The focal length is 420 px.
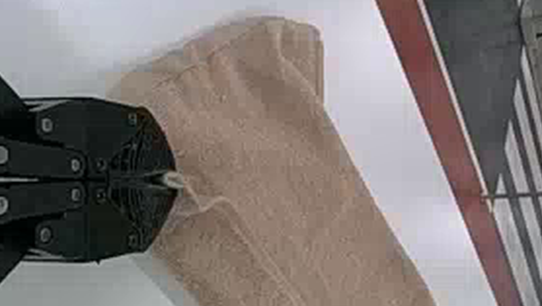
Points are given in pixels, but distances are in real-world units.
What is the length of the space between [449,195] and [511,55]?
5400 mm

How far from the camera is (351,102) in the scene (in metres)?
0.493

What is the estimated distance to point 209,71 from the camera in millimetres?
351

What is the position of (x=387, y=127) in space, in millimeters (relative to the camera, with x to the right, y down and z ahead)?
(151, -33, 539)

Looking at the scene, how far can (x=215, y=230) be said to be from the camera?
334mm

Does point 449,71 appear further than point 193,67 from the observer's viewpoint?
Yes

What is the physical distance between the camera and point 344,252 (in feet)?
1.436

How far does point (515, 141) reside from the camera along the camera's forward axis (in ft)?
15.410

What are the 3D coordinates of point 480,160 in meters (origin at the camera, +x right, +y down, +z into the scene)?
(1.851, 0.065, 3.552)

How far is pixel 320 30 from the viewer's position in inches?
18.28

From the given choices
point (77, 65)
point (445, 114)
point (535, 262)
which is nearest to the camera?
point (77, 65)

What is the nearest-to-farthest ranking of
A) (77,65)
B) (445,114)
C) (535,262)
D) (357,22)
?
(77,65)
(357,22)
(445,114)
(535,262)

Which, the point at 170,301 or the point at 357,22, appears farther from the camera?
the point at 357,22

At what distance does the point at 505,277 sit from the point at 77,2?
4.475m

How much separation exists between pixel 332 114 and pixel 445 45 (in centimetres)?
311.1

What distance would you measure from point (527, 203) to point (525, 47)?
2408 millimetres

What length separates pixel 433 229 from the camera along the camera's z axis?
611mm

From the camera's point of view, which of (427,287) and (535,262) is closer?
(427,287)

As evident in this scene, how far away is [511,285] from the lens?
3967mm

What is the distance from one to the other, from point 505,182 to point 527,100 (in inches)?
76.75

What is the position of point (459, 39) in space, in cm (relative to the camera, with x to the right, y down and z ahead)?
(159.1, -95.8, 347.2)

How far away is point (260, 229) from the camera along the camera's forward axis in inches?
14.42

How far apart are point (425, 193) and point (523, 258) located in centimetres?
482.8
